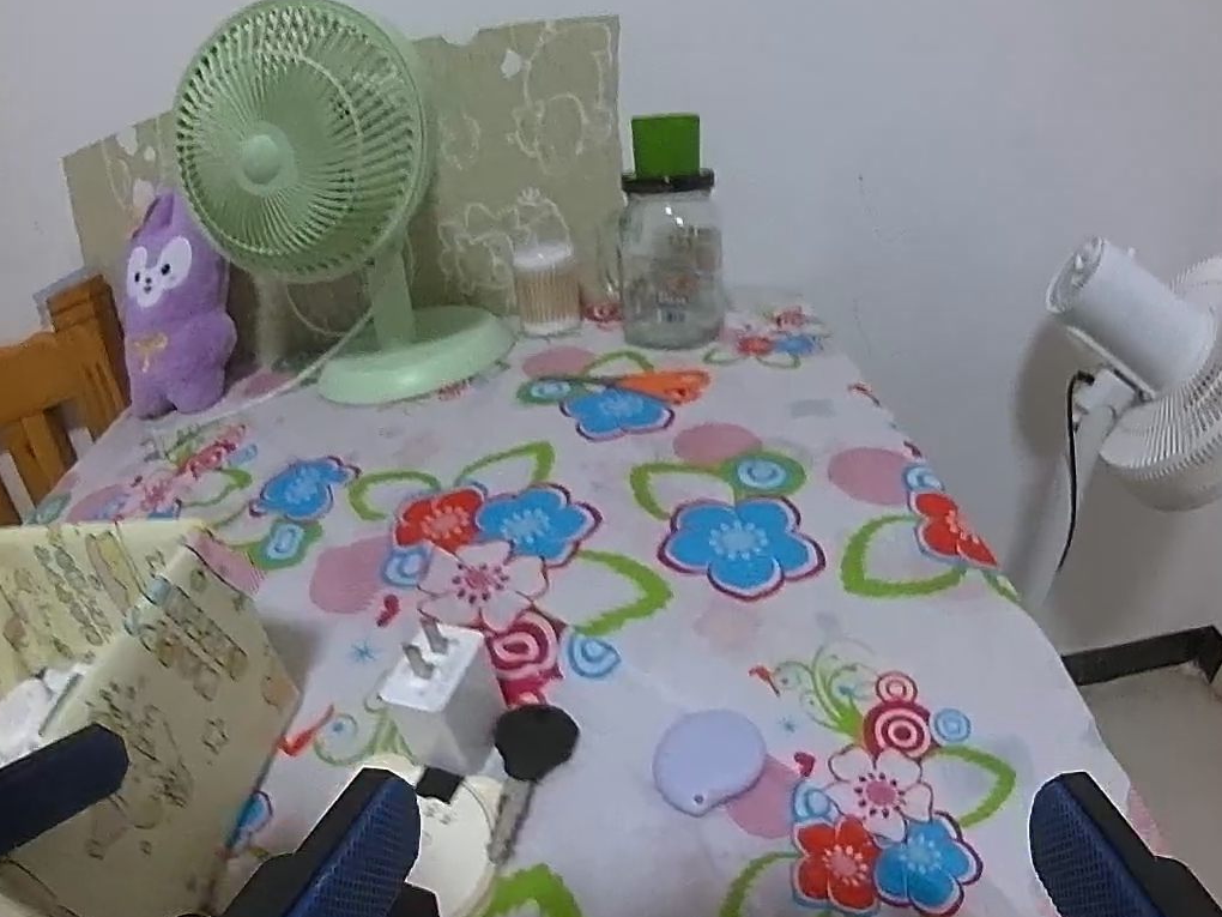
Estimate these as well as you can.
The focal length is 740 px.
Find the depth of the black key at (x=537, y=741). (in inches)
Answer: It's 10.6 inches away.
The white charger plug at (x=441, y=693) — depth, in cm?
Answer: Around 23.7 centimeters.
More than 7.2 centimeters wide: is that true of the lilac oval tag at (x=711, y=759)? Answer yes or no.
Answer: no
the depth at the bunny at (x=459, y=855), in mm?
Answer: Around 224 millimeters.
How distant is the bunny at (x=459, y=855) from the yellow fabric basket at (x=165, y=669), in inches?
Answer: Roughly 4.8 inches.
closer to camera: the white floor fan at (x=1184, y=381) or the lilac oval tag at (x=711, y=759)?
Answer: The lilac oval tag is closest.
